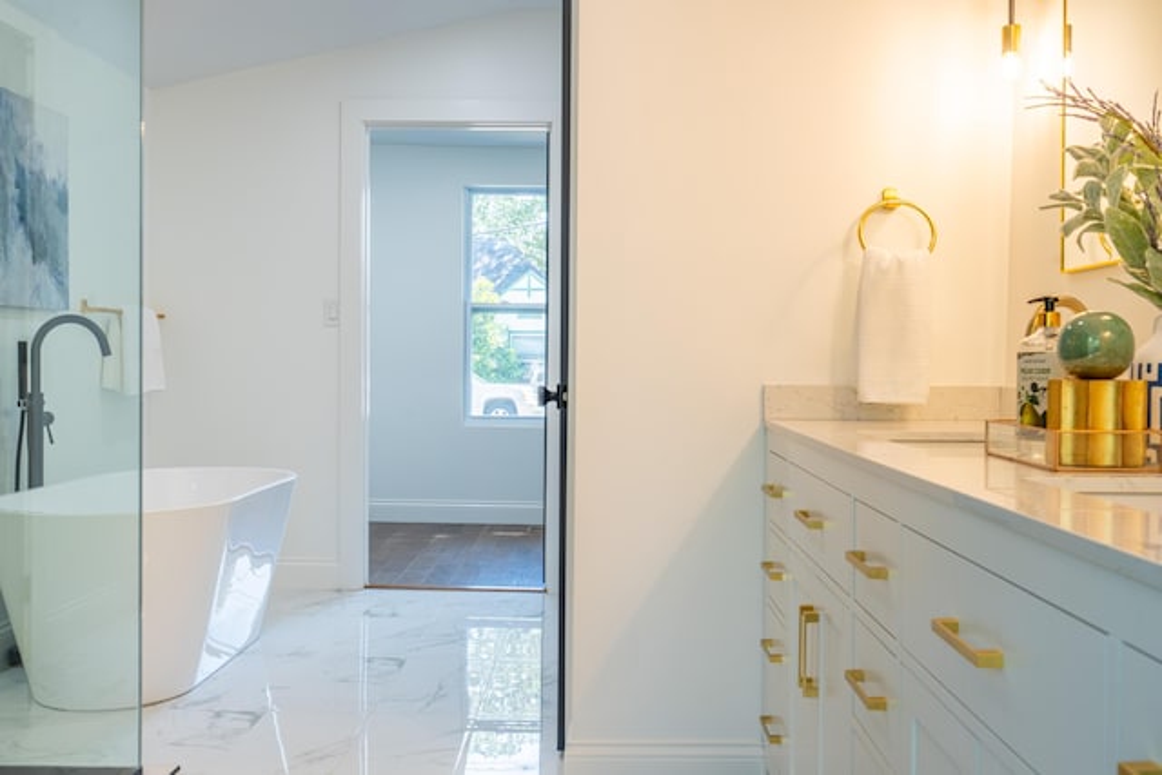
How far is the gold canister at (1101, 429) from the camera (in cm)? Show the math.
Opposite edges: (1103, 380), (1103, 468)
True size ~ 11.7 cm
Apparent size = 468 - 380 = 88 px
Focal length ~ 870 px
Distance from the camera = focal length * true size / apparent size = 870 * 11.7 / 88 = 115.7 cm
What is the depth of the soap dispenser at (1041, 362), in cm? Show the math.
Opposite edges: (1039, 297), (1038, 427)
True size ~ 20.1 cm
Apparent size = sqrt((1039 - 1038)**2 + (427 - 297)**2) = 130 px
Distance from the camera = focal length * true size / apparent size = 870 * 20.1 / 130 = 134.5 cm
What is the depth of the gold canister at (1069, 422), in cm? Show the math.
Opposite edges: (1066, 378), (1066, 467)
True size ~ 12.1 cm
Apparent size = 467 - 378 = 89 px
Distance from the camera = focal length * true size / apparent size = 870 * 12.1 / 89 = 118.3 cm
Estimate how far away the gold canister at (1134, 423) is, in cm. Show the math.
Opposite edges: (1133, 378), (1133, 468)
True size ~ 11.9 cm
Apparent size = 468 - 378 = 90 px
Distance from the camera = focal length * true size / apparent size = 870 * 11.9 / 90 = 115.0 cm
